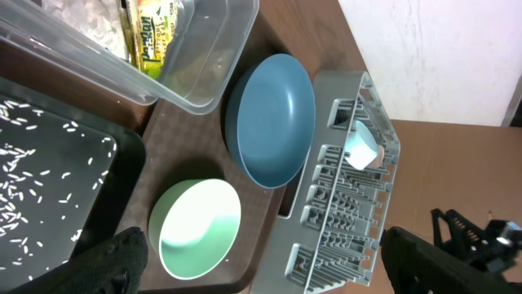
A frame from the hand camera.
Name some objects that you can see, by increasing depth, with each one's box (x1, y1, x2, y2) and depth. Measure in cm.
clear plastic bag: [42, 0, 130, 61], 21.2 cm
yellow snack packet: [135, 0, 178, 79], 24.5 cm
black tray: [0, 78, 146, 259], 25.0 cm
clear plastic container: [0, 0, 259, 114], 26.0 cm
brown tray: [117, 100, 282, 293], 32.4 cm
green bowl: [148, 179, 241, 280], 35.4 cm
blue bowl: [225, 54, 316, 189], 44.9 cm
light blue cup: [344, 120, 378, 170], 55.6 cm
gray dish rack: [251, 71, 400, 294], 70.7 cm

